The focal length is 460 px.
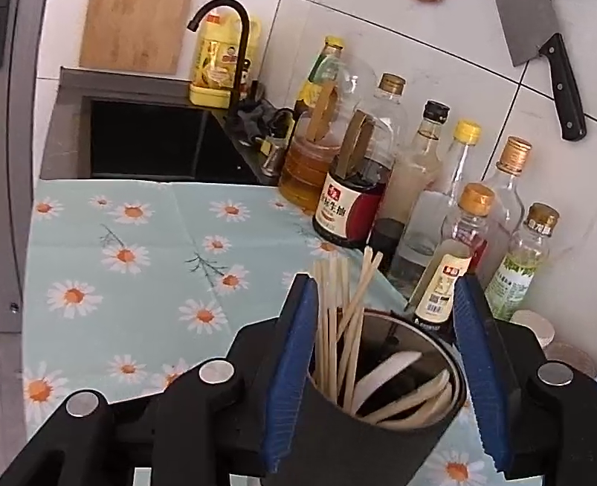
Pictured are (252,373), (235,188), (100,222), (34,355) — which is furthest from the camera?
(235,188)

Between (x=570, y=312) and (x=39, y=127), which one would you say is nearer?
(x=570, y=312)

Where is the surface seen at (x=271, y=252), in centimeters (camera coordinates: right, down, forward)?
(-3.7, 1.4, 62.9)

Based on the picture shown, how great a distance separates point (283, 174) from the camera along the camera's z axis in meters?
0.78

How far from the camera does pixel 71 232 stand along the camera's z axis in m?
0.54

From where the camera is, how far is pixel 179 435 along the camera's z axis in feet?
0.23

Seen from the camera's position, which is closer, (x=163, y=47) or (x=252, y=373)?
(x=252, y=373)

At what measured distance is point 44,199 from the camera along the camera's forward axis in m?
0.58

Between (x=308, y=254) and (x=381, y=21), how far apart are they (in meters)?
0.42

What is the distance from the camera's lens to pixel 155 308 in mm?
482

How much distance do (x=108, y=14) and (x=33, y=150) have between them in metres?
0.40

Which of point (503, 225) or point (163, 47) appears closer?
point (503, 225)

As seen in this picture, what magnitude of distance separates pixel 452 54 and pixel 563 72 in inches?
7.84

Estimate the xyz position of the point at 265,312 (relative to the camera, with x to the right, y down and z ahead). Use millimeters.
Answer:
(-39, 79, 522)

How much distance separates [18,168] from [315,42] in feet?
2.75

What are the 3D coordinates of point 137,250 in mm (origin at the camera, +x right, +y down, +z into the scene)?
(-204, 14, 557)

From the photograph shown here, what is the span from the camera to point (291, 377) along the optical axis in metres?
0.09

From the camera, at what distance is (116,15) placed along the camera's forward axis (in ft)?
3.00

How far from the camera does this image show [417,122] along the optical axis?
0.65 metres

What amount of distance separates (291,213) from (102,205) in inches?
11.73

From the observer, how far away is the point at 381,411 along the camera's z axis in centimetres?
29.0

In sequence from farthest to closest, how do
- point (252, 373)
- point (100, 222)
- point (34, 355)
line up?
point (100, 222)
point (34, 355)
point (252, 373)
